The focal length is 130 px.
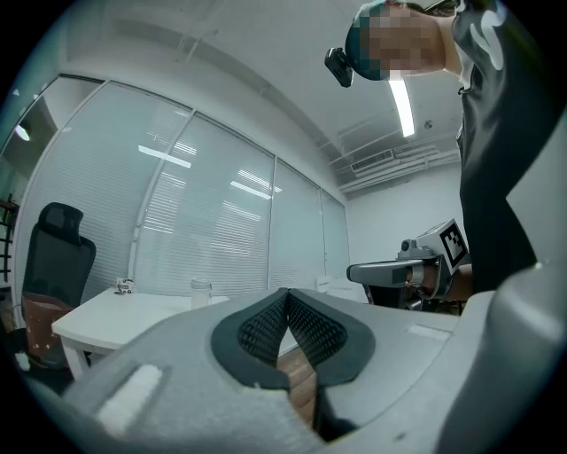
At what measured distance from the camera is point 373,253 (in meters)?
2.470

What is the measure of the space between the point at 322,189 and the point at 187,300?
247.0 cm

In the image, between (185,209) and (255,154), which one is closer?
(185,209)

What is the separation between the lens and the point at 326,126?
2078 millimetres

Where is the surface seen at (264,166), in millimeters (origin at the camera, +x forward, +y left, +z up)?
(1504, 237, 713)

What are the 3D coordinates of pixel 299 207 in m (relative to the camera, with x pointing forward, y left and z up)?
(1.821, -0.213, 0.251)

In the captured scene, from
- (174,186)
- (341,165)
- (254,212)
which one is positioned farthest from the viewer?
(341,165)

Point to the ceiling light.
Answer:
(405,107)

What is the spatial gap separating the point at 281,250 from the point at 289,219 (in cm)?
40.3

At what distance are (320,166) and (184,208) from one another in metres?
2.451

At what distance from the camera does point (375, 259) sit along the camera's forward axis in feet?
7.904

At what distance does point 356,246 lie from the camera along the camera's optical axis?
2737 millimetres

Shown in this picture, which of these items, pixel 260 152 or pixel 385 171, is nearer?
pixel 260 152

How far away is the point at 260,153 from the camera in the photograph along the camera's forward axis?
1.504 metres

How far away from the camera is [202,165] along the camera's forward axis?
1.006 metres

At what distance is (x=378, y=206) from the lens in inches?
103.80

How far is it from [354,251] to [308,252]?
1569 mm

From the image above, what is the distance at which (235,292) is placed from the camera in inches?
40.33
